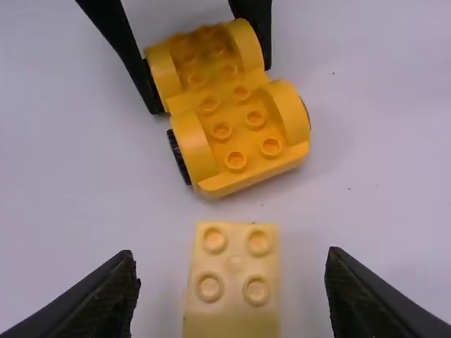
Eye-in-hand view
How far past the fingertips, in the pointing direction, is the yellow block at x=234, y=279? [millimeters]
7
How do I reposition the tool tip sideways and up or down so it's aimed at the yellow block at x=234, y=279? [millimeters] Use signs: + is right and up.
[1, -14]
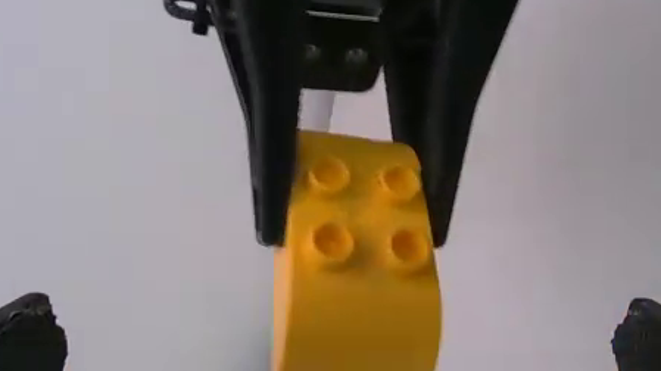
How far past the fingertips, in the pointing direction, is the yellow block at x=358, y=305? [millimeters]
10
